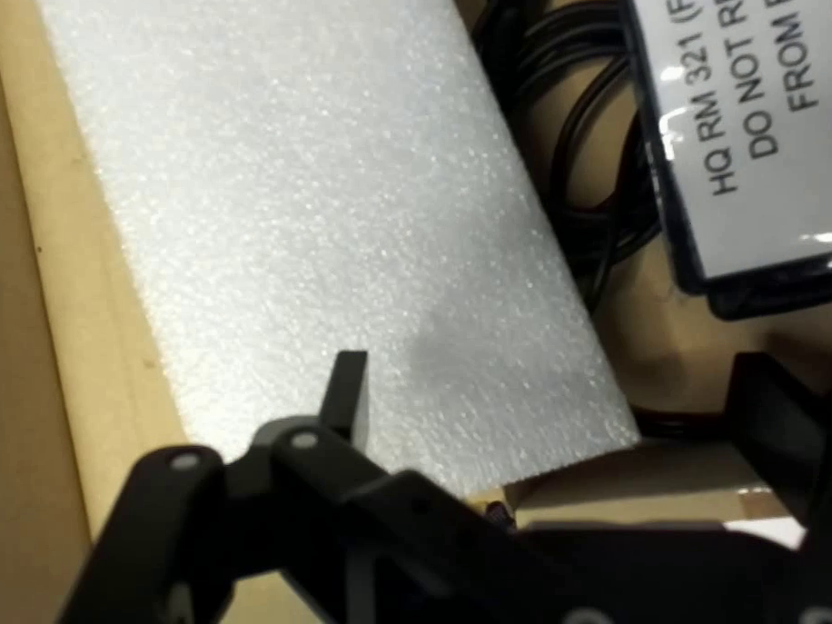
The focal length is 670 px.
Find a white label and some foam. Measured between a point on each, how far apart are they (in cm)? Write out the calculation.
White label: at (761, 127), depth ≈ 14.6 cm
Foam: at (333, 227), depth ≈ 18.0 cm
Offset across the image ≈ 10.0 cm
Depth offset = 18.0 - 14.6 = 3.4 cm
Total distance = √(offset across the image² + depth offset²) = √(10.0² + 3.4²) = 10.6 cm
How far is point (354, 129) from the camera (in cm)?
18.3
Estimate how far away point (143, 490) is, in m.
0.101
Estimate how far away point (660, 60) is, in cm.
15.5
